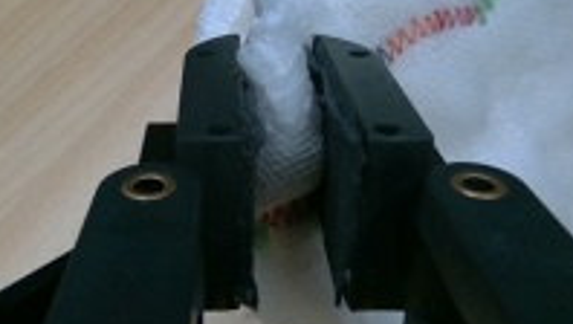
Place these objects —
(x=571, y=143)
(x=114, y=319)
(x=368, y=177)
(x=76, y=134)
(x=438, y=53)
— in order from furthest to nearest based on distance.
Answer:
(x=76, y=134) > (x=571, y=143) > (x=438, y=53) > (x=368, y=177) > (x=114, y=319)

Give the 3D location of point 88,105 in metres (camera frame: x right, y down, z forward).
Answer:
(-0.079, -0.023, 0.245)

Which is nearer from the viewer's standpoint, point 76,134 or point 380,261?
point 380,261

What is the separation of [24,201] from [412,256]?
184mm

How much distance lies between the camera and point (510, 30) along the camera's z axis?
126 millimetres

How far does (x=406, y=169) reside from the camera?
76 millimetres

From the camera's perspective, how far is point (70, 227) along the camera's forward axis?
8.67 inches

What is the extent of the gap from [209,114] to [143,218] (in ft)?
0.058

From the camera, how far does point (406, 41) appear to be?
11.1cm

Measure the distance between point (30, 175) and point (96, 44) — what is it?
64 millimetres

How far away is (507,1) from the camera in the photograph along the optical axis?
124 mm

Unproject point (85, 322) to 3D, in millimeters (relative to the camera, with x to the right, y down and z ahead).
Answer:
(-17, 14, 53)

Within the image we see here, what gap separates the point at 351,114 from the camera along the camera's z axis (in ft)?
0.268

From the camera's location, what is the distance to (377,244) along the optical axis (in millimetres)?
79

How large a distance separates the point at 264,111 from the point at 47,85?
0.627 ft

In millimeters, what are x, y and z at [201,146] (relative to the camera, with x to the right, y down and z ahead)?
(-10, -2, 73)

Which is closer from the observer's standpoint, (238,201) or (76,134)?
(238,201)

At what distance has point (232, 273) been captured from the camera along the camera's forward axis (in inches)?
3.17

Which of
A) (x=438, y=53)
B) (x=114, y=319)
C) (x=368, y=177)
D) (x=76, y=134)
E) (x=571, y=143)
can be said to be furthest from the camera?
(x=76, y=134)

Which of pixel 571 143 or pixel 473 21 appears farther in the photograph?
pixel 571 143

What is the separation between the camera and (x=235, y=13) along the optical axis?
10.1cm
